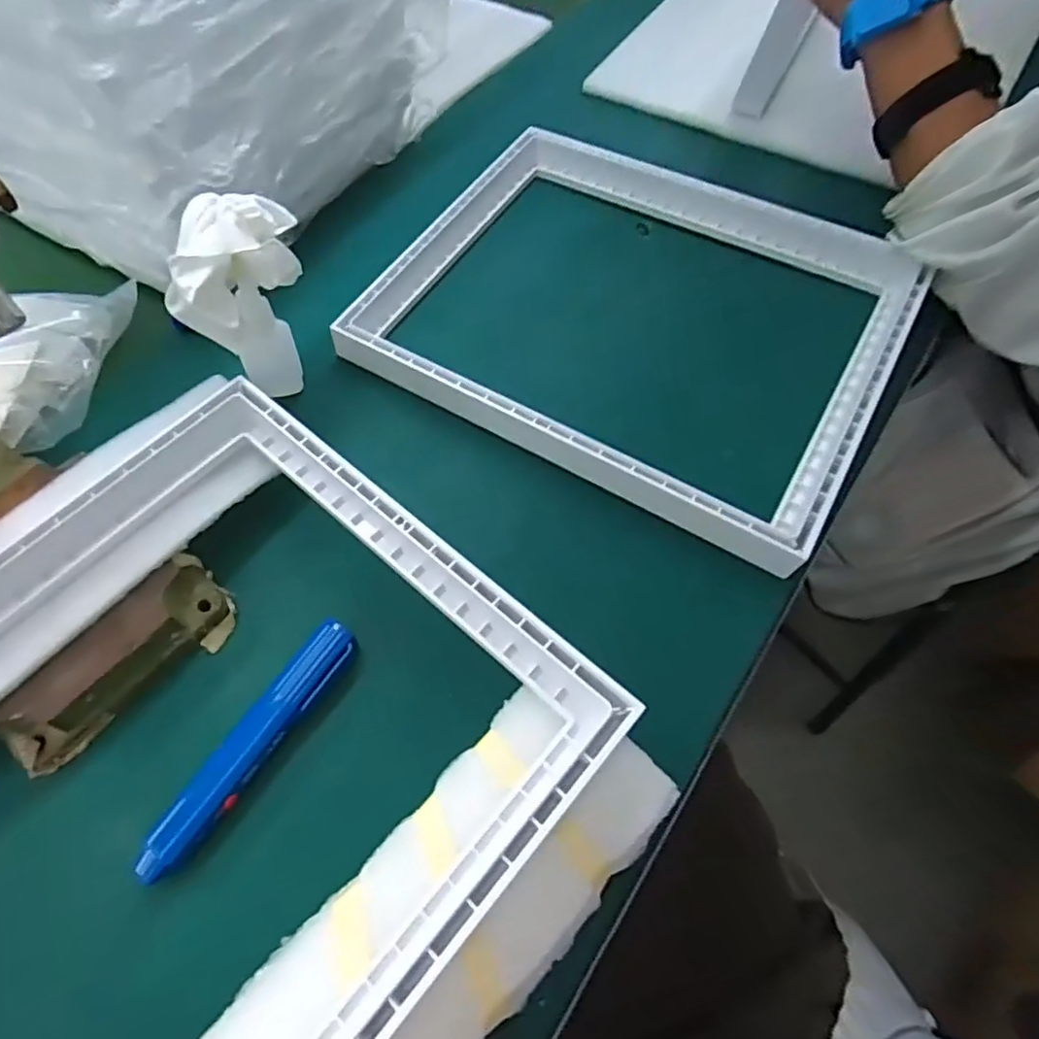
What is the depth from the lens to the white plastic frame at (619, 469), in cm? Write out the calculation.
Edge pixels: (380, 273), (836, 500)
Real span across the line of sight ~ 35.6 cm
Span in the image = sqrt((836 - 380)**2 + (500 - 273)**2) = 509 px
Focal length ~ 630 px
Distance = focal length * real span / span in the image = 630 * 35.6 / 509 = 44.1 cm
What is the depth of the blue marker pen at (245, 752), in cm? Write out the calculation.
Edge pixels: (347, 628), (140, 882)
Real span across the line of sight ~ 16.4 cm
Span in the image = sqrt((347 - 140)**2 + (882 - 628)**2) = 328 px
Distance = focal length * real span / span in the image = 630 * 16.4 / 328 = 31.5 cm
